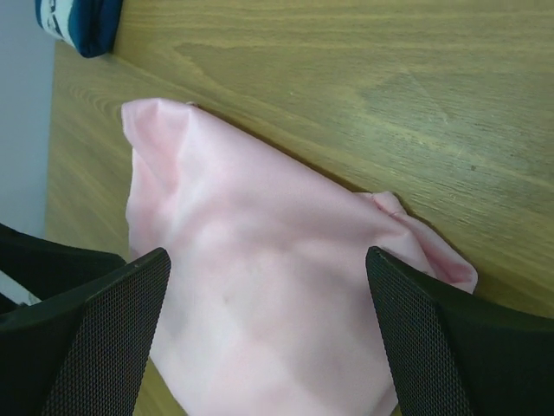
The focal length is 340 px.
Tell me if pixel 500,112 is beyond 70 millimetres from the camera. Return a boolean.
true
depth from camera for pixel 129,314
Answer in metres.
0.109 metres.
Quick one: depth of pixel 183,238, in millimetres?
Its depth is about 243 millimetres.
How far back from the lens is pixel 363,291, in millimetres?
Depth: 157 millimetres.
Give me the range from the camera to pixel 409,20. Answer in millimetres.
The camera is 154 millimetres from pixel 409,20.
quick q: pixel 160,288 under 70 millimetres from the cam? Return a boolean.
false
